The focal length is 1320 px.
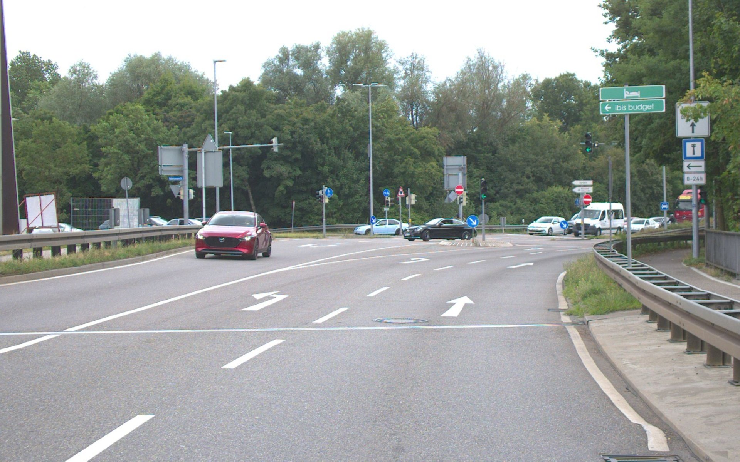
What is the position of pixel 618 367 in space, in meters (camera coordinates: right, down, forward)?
(2.56, 1.43, 13.46)

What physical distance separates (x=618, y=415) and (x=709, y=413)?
0.69m

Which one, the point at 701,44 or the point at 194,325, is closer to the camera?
the point at 194,325

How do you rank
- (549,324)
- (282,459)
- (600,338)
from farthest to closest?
(549,324)
(600,338)
(282,459)

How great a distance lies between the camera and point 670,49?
1713 inches

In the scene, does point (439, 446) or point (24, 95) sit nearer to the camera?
point (439, 446)

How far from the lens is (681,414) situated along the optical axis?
9.86 meters

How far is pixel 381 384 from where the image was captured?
38.1ft

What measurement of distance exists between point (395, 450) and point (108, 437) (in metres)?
1.88

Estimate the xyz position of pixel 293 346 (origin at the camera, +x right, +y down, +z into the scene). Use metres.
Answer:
(-0.83, 1.33, 14.69)

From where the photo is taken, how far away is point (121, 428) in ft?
29.4

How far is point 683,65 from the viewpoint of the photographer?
40559 millimetres

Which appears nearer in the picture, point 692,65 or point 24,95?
point 692,65

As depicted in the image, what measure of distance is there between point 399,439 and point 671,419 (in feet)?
7.57

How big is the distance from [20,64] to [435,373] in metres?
56.0

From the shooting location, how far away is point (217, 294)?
2335 centimetres

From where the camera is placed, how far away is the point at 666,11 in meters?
47.4

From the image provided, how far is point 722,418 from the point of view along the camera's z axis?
31.0 feet

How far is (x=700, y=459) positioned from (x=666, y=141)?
38275mm

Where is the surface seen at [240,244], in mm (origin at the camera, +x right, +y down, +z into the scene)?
(-3753, 539, 39101)

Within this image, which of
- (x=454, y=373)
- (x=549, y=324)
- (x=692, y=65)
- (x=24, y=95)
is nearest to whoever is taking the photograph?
(x=454, y=373)

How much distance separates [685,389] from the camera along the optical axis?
11084 mm

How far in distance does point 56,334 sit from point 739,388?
815 cm
